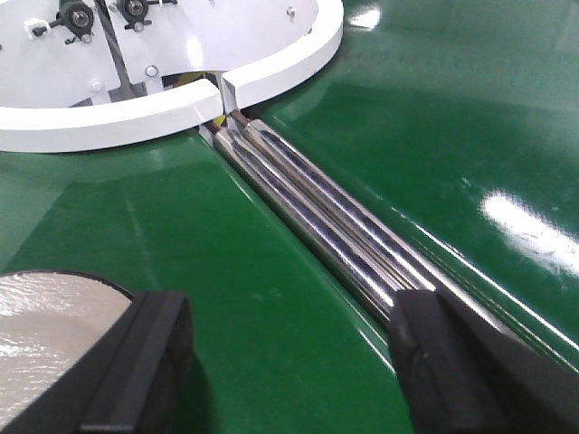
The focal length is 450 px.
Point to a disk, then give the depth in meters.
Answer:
[45, 325], 0.304 meters

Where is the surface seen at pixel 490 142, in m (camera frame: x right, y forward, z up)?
(0.221, 0.498, 0.067)

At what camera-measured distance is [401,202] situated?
43.7cm

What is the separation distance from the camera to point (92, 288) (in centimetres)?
30.9

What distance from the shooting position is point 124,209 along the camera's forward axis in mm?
436

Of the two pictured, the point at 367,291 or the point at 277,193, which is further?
the point at 277,193

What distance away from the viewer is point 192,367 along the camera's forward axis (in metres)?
0.317

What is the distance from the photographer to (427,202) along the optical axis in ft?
1.431

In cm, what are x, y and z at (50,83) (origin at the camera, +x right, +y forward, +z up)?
(-46.1, 87.1, 23.1)

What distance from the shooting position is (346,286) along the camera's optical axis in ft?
1.234

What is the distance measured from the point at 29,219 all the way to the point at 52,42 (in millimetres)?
559

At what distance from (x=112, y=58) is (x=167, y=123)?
536 millimetres

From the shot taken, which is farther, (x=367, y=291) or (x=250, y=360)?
(x=367, y=291)

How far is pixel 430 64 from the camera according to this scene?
0.635 metres

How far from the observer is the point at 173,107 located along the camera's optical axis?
50.2 centimetres

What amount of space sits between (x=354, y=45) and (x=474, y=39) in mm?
183

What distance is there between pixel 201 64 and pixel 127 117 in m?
0.559

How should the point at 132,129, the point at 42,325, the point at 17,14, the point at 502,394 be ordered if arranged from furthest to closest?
the point at 17,14 → the point at 132,129 → the point at 42,325 → the point at 502,394
